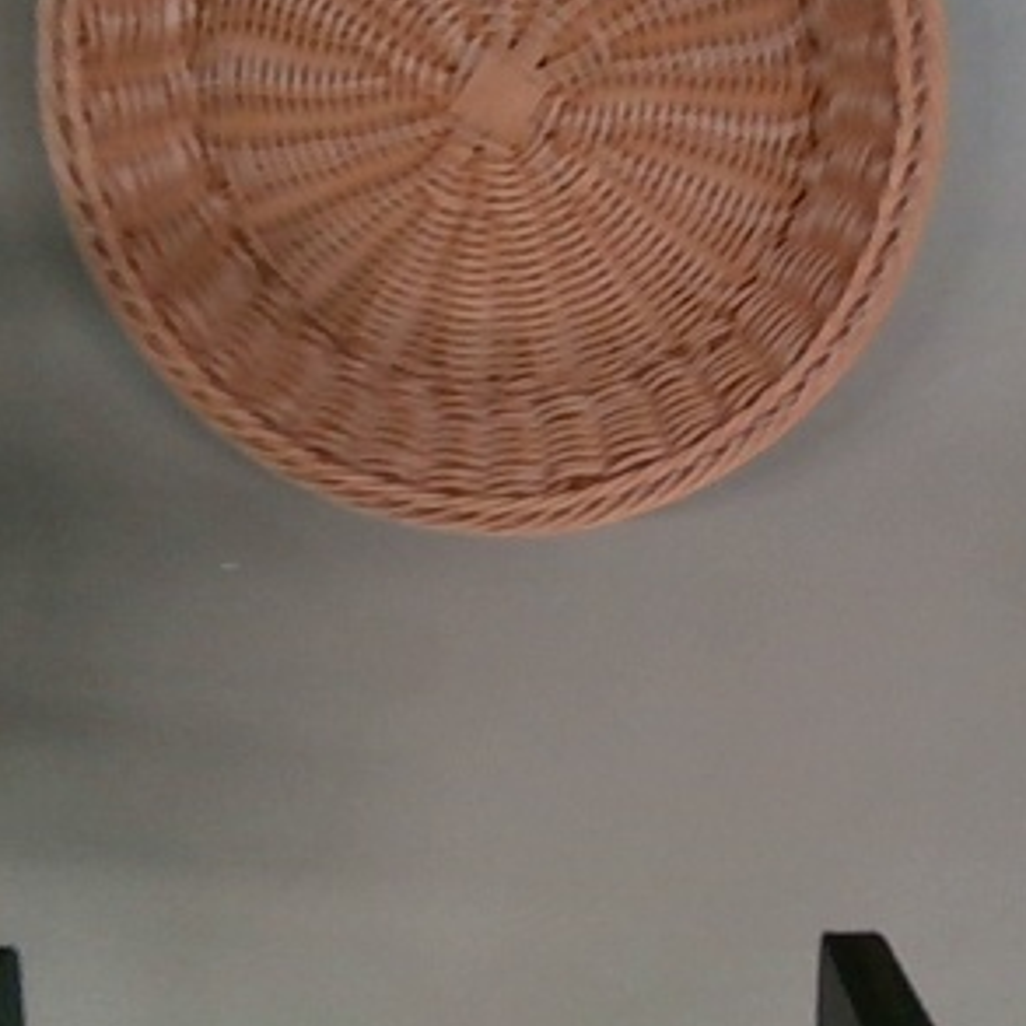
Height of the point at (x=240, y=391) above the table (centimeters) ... 5
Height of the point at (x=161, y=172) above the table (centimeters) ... 3
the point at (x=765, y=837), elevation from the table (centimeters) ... 0
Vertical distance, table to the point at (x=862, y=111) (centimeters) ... 4
